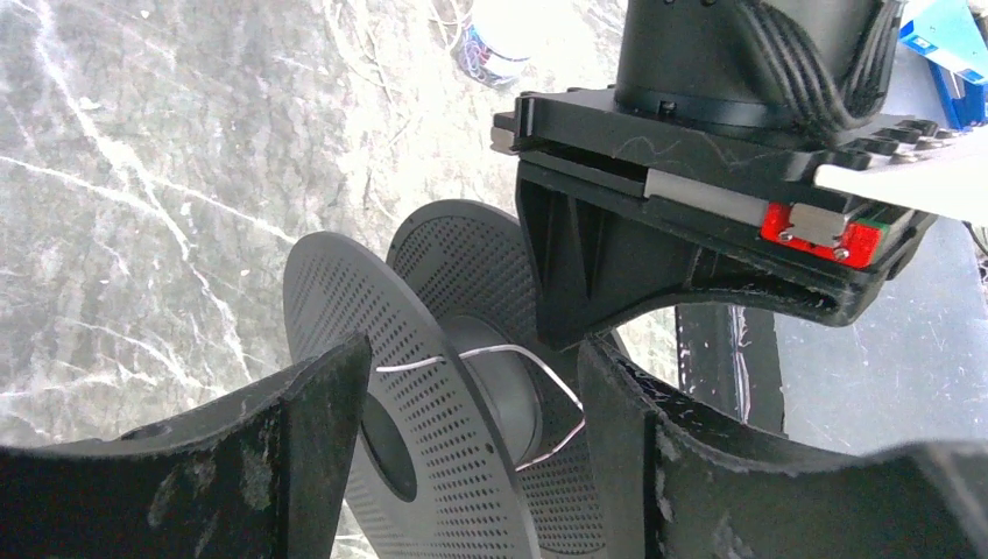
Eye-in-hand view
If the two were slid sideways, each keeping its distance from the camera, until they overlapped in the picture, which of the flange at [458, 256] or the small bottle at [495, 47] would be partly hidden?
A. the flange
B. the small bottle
B.
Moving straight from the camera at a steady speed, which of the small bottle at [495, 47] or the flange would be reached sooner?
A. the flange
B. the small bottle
A.
